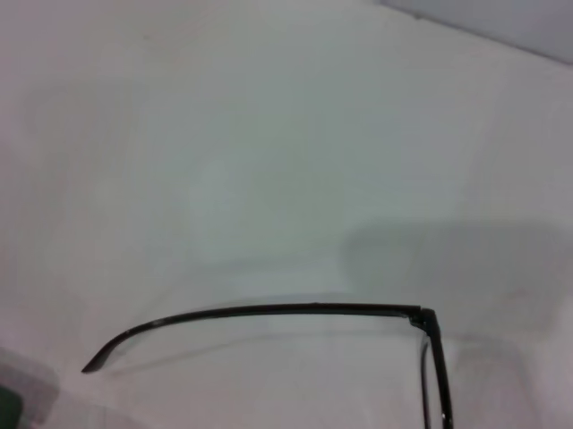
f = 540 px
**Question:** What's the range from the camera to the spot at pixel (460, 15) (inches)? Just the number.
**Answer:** 11.7

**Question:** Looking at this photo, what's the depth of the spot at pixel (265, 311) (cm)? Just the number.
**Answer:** 25.6

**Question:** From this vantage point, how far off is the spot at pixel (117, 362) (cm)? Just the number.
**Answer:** 25.5

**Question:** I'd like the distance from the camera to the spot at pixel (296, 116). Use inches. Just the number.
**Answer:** 11.8

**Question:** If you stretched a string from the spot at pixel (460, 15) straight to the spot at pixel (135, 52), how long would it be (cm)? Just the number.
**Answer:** 19.1

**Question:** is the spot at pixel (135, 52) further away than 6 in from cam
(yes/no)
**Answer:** Yes.

